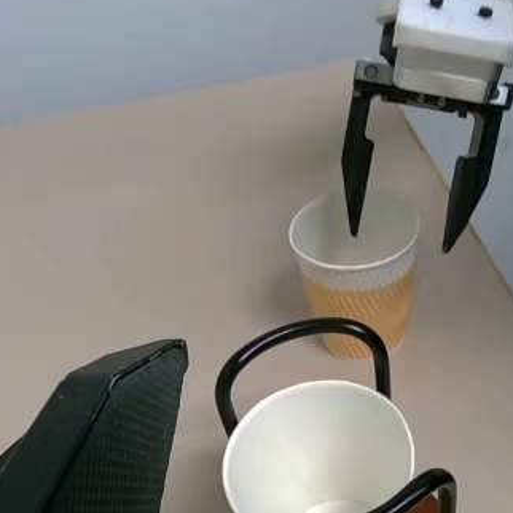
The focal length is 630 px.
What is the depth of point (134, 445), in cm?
8.1
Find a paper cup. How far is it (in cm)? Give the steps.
Pixel: (357, 278)
Opposite edges: (298, 261), (412, 272)
Size in pixels = sqrt((412 - 298)^2 + (272 - 261)^2) = 115 px
Real size ≈ 6.2 cm
Depth = focal length * real size / size in pixels = 630 * 6.2 / 115 = 34.0 cm
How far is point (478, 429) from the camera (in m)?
0.349
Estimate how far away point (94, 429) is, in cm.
7.0
